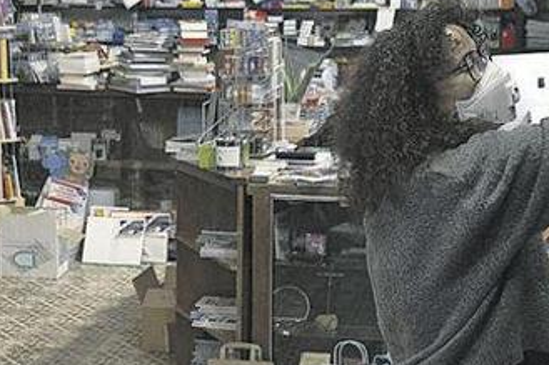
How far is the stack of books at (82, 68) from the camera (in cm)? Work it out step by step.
Edge pixels: (56, 65), (103, 66)
Real size ~ 33.0 cm
Size in the image = sqrt((103 - 56)**2 + (66 - 65)**2) = 47 px
Focal length ~ 1210 px
Distance = focal length * real size / size in the image = 1210 * 33.0 / 47 = 849.6 cm
